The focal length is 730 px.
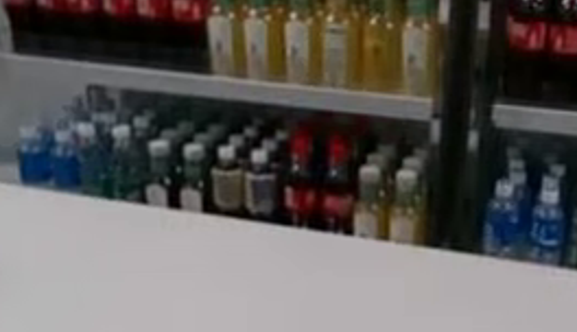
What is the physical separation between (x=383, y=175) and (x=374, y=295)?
0.88m

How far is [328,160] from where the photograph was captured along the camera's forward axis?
1383mm

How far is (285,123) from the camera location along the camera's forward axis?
1.60 m

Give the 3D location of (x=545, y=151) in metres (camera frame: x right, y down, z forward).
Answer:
(0.519, -0.031, 1.412)

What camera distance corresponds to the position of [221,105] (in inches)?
66.27

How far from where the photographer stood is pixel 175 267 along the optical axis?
0.55 m

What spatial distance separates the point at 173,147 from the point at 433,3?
59.4cm

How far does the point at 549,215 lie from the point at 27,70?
104.1 centimetres

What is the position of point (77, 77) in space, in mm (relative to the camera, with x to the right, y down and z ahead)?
(-391, -164, 1482)

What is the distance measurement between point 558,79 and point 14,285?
960 millimetres

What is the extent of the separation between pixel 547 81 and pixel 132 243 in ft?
2.84

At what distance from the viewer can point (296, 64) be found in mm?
1350

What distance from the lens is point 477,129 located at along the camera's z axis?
46.65 inches

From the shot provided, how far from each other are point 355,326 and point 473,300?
0.09 metres

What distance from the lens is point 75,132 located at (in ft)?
5.14

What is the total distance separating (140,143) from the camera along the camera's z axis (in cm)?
152.8

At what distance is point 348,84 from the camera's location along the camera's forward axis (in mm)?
1324

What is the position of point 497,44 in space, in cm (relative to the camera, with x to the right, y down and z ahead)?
(35.7, -20.8, 121.6)
